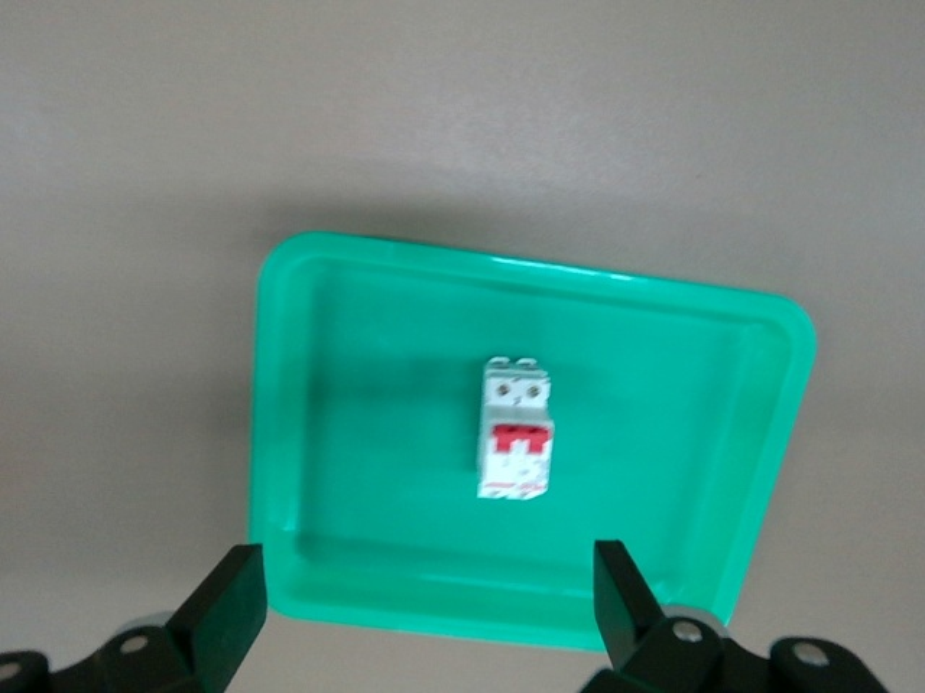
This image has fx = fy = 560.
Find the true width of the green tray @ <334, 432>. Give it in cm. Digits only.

33.5

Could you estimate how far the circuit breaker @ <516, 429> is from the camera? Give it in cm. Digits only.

30.2

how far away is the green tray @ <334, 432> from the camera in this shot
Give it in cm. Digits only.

37.6

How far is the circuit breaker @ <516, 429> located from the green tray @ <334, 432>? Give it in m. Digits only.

0.138

